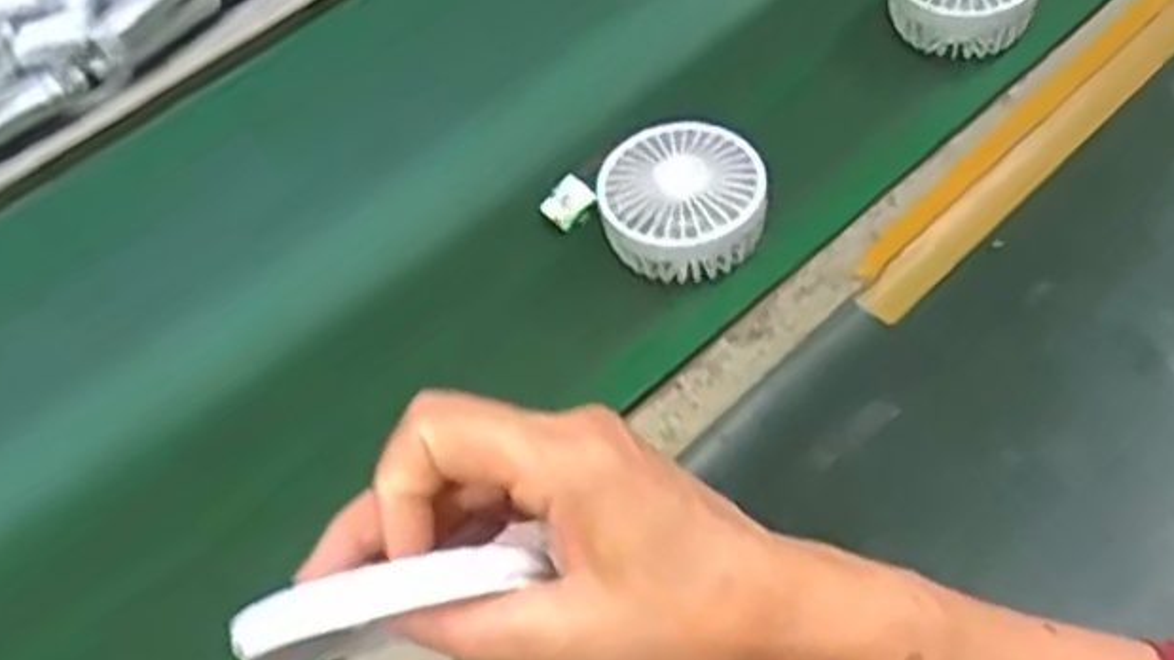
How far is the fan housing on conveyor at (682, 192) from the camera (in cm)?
62.5
